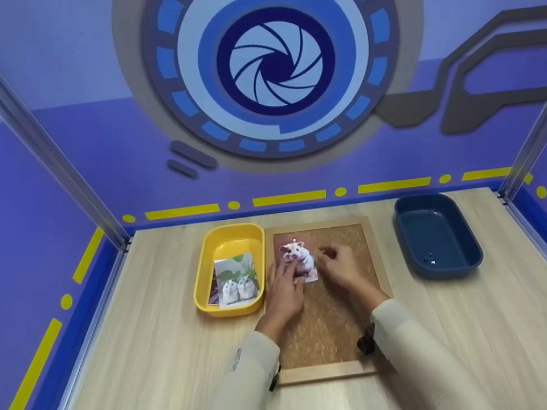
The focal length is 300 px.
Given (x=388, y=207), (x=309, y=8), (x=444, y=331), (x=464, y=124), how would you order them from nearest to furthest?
(x=309, y=8) → (x=444, y=331) → (x=464, y=124) → (x=388, y=207)

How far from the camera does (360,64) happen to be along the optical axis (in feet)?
2.037

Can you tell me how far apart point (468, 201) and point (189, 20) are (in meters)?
0.862

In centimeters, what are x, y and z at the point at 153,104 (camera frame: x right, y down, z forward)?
(-26.1, -21.9, 68.0)

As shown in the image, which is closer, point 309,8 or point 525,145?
point 309,8

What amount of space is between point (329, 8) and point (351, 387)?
730 millimetres

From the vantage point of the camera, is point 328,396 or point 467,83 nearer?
point 328,396

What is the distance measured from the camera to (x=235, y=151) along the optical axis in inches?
30.65

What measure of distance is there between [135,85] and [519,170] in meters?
1.023

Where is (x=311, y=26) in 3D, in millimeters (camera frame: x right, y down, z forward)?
(73, -342, 565)

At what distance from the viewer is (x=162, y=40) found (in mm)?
581

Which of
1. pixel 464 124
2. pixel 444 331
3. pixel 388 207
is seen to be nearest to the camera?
pixel 444 331

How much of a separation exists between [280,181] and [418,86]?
1.379ft

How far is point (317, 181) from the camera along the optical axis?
2.834 ft

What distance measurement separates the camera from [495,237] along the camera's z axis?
769mm

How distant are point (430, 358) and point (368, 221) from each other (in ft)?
1.445

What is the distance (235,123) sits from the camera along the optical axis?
726 mm

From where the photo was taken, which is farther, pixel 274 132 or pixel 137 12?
pixel 274 132

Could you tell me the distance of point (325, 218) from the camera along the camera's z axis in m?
0.884

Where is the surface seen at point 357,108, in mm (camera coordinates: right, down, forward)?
(200, -230, 697)

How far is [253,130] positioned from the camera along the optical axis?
738 millimetres

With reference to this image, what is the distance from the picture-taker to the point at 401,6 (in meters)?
0.535

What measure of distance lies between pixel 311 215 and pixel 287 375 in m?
0.436
